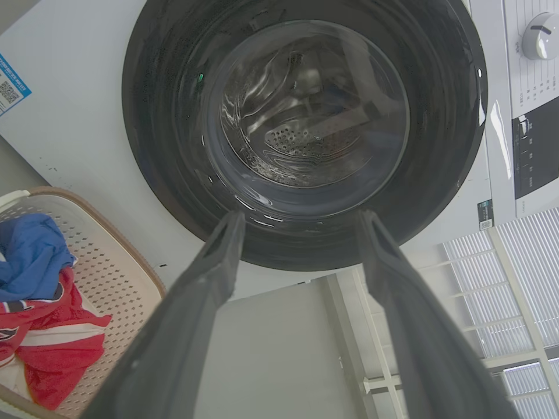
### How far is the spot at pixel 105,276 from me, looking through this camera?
52.7 centimeters

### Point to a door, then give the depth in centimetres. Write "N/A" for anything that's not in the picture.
306,104, 44.8 centimeters

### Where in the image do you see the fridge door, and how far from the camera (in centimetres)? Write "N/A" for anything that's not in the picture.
N/A

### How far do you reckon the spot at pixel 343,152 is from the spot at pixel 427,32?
21.1 centimeters

